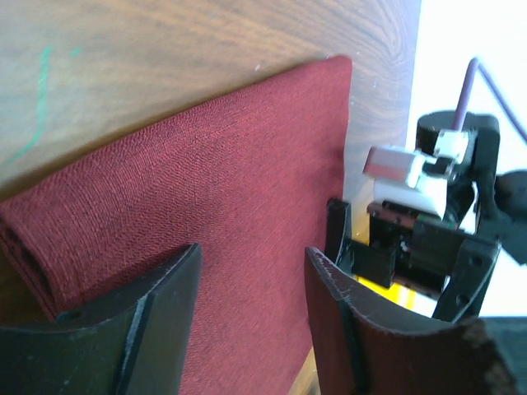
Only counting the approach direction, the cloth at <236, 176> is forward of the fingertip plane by 4 cm.
